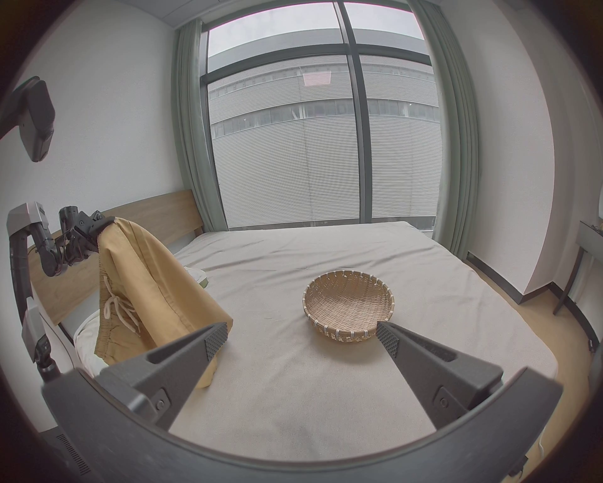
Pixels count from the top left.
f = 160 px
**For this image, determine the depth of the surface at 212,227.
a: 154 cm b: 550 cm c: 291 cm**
a

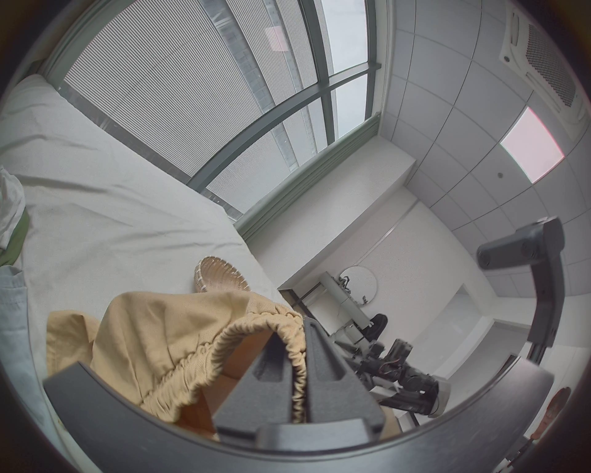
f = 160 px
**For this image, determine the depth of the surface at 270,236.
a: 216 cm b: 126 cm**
a

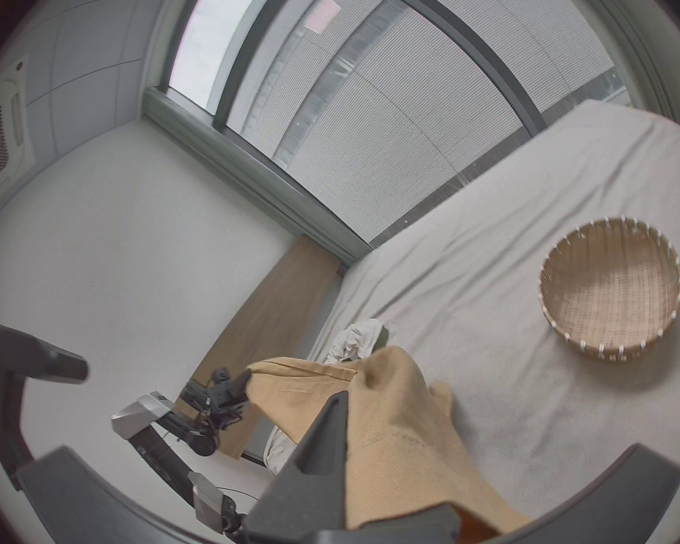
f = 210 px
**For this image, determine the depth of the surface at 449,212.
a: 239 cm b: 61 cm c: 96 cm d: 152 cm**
c

